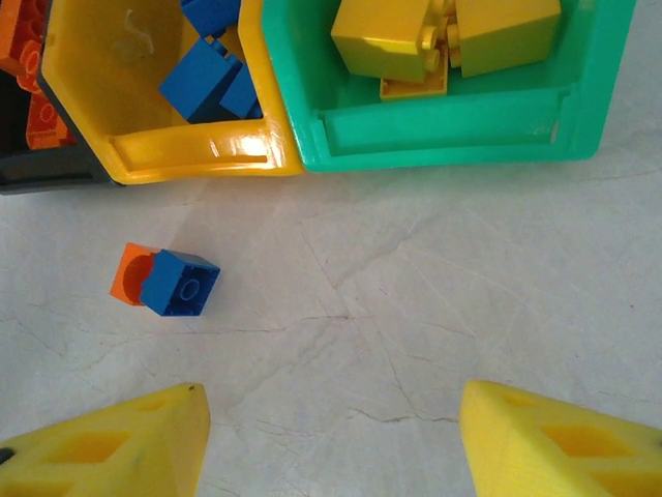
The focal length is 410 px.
side-to-side offset of the blue brick at pixel (181, 283) from fingertips Answer: It's 8.0 cm to the left.
Tell me the sideways distance I'd have to cover to line up with the orange brick at pixel (129, 271). Answer: Close to 11.1 cm to the left.
In the approach direction, what's the distance between the fingertips and the orange brick at pixel (129, 271)? Answer: Approx. 12.8 cm.
how far till the fingertips are even with the blue brick at pixel (181, 283) Answer: Approx. 11.9 cm.
